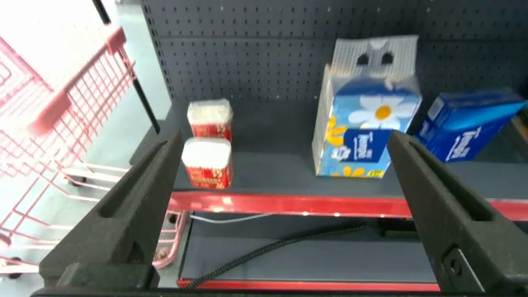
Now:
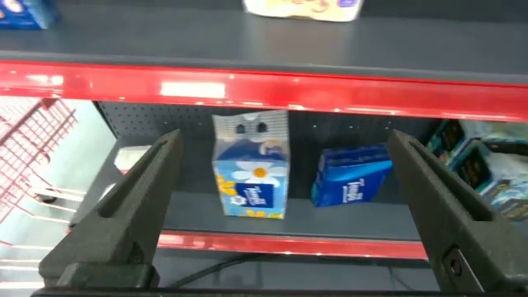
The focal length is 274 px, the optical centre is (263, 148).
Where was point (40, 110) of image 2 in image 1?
[106, 54]
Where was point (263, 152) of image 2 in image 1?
[390, 86]
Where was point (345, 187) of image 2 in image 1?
[457, 139]
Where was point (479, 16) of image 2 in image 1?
out of view
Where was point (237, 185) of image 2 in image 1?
[347, 131]
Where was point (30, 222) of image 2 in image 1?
[64, 201]
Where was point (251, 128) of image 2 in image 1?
[374, 59]
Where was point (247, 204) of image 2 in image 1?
[350, 158]
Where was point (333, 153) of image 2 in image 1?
[452, 97]
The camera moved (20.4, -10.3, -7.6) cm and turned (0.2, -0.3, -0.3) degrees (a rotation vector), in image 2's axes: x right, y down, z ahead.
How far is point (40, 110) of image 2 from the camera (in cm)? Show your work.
Match in image 1: (106, 54)
Lens distortion: small
With the camera's turn undone = (106, 54) rotated by (-0.2, 0.3, 0.3) degrees = (109, 55)
Parallax in x = 109 − 40 = 69 px
Pixels from centre = 109 − 263 = -154 px
Depth = (focal length × move right − pixels from centre × move ahead) / parallax = (274 × 20.4 − (-154) × (-7.6)) / 69 = (5589.6 − 1170.4) / 69 = 4419.2 / 69 = 64.0 cm
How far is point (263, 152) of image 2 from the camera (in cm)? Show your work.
Match in image 1: (390, 86)
Lens distortion: small
With the camera's turn undone = (390, 86) rotated by (-0.2, 0.3, 0.3) degrees = (392, 88)
Parallax in x = 392 − 263 = 129 px
Pixels from centre = 392 − 263 = 129 px
Depth = (focal length × move right − pixels from centre × move ahead) / parallax = (274 × 20.4 − 129 × (-7.6)) / 129 = (5589.6 − (-980.4)) / 129 = 6570 / 129 = 50.9 cm
